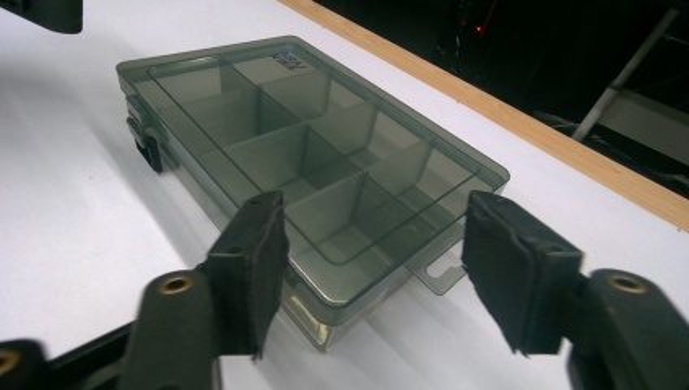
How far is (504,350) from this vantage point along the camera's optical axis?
171 mm

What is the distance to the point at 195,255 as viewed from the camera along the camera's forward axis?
17.8cm

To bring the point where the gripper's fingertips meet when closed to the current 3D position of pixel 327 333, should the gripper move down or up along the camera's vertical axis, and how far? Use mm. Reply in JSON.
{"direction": "down", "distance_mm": 49}

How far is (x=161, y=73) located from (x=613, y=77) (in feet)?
5.665

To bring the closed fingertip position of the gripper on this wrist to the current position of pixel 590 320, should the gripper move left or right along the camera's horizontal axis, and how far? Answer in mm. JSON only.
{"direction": "right", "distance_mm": 33}

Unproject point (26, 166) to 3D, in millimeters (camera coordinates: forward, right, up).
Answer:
(199, -180, 16)

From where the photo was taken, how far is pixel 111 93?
0.863ft

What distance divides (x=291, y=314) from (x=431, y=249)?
0.225ft

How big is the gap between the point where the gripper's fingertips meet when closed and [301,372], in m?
0.081

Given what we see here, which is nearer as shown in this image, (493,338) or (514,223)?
(514,223)

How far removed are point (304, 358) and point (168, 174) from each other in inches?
5.41

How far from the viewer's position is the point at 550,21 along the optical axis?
55.21 inches

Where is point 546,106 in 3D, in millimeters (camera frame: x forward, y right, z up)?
(1776, 1027, 448)

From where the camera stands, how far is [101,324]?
0.482 ft

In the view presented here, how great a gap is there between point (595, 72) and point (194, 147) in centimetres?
179.1

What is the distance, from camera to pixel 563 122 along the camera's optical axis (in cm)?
175.7

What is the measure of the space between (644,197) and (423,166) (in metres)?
0.250

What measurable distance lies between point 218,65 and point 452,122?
20.1 cm

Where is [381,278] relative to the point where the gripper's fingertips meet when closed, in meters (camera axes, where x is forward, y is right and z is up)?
(0.023, 0.005, -0.026)

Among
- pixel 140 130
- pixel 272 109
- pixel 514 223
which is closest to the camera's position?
pixel 514 223

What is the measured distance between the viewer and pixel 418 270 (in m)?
0.149

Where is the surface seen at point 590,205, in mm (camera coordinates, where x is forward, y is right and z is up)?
(267, 188, -8)

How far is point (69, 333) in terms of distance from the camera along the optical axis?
5.59 inches

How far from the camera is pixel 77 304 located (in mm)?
151

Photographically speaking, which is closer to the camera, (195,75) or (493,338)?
(493,338)

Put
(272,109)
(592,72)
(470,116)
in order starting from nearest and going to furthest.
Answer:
(272,109), (470,116), (592,72)

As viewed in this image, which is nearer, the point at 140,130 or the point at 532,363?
the point at 532,363
